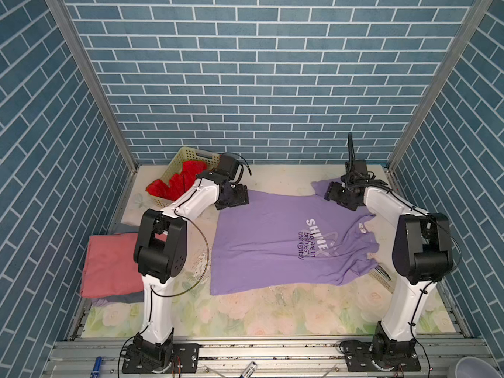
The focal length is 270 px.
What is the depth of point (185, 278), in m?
0.904
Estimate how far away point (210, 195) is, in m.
0.688
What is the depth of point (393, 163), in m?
1.255
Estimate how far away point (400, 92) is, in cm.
101.0
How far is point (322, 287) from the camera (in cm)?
89.1
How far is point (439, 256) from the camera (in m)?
0.543
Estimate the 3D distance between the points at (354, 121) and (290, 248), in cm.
57.7
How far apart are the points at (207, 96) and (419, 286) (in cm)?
87.4
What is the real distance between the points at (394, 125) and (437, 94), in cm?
18.1
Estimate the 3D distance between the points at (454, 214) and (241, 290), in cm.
74.1
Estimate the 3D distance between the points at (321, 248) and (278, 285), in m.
0.209
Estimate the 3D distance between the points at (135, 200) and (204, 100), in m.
0.492
